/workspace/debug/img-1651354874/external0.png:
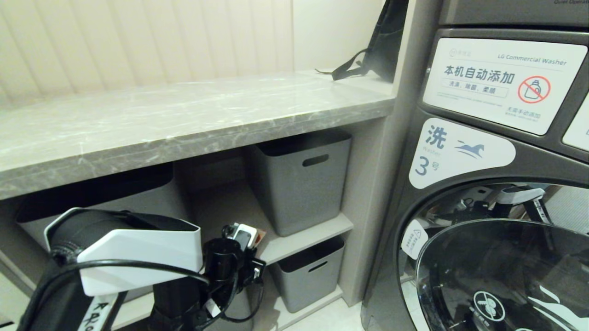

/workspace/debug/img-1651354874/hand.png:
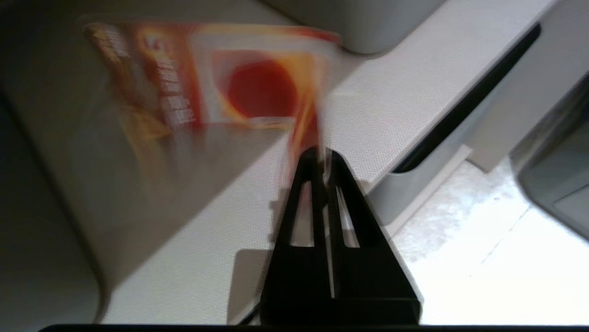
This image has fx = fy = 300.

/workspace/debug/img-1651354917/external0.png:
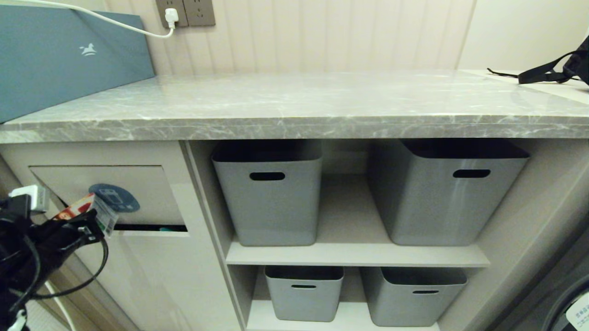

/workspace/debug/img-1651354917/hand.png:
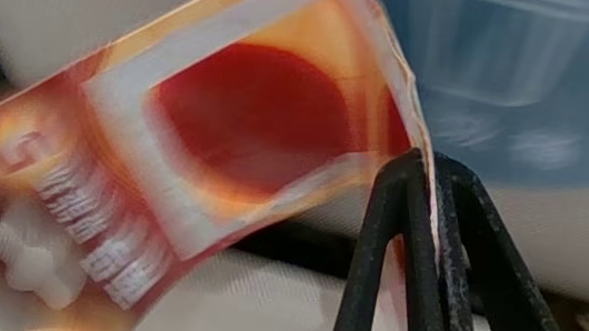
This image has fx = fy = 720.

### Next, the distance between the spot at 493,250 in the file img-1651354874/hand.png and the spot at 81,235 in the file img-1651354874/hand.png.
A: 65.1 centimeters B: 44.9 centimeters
A

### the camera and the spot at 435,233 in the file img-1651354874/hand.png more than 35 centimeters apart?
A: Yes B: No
A

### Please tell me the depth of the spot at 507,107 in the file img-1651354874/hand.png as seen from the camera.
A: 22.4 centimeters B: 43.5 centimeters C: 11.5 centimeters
B

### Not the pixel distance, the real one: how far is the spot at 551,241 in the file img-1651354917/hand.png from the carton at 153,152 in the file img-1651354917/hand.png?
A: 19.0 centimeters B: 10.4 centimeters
B

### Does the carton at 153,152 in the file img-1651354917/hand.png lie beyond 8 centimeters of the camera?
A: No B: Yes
B

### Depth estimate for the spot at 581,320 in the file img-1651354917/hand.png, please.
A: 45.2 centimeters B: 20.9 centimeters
B

